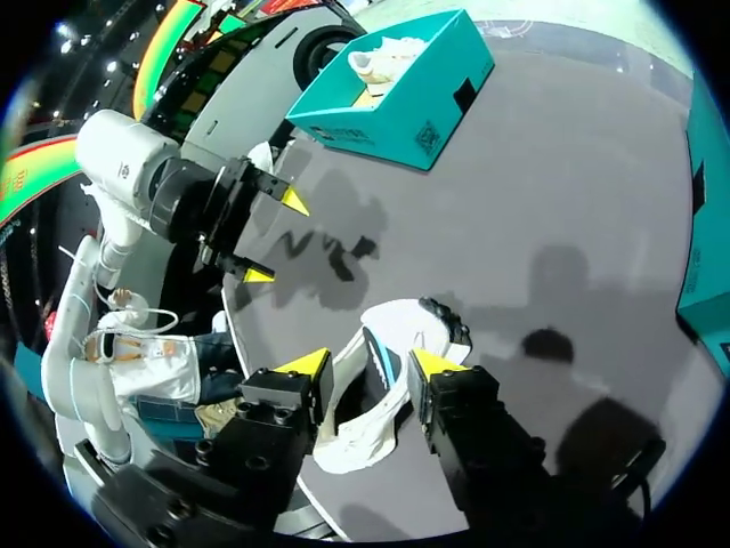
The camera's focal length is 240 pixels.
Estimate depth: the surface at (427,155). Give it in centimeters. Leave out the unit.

32.3

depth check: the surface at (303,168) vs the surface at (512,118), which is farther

surface at (303,168)

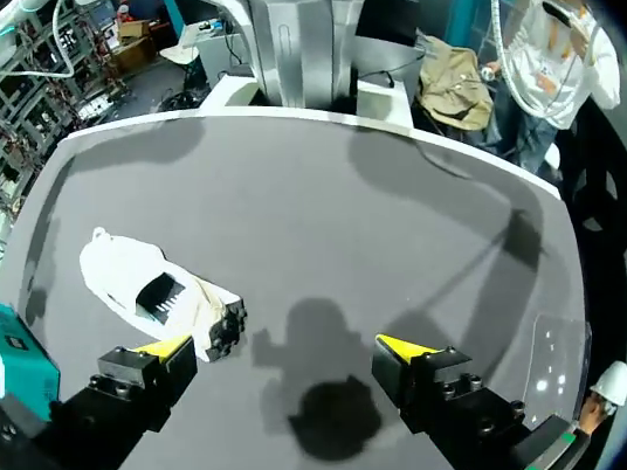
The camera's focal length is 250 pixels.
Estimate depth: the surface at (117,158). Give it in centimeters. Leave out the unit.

42.5

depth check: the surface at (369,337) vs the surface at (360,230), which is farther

surface at (360,230)

